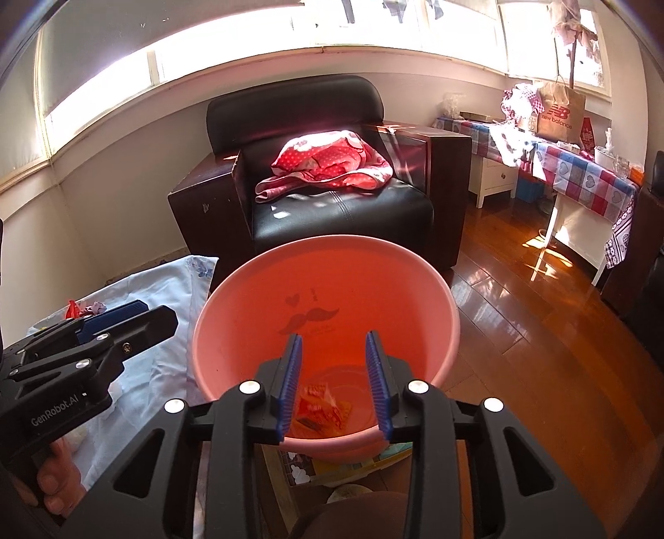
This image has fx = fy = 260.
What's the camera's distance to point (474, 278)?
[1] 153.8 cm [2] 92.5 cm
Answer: [2]
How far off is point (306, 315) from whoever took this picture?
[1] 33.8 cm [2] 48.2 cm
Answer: [1]
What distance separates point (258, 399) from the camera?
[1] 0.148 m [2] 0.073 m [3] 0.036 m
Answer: [2]
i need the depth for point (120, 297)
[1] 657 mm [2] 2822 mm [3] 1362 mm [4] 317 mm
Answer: [4]
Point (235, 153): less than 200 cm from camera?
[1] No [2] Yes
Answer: [2]
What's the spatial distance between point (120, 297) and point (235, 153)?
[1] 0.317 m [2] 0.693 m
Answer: [2]
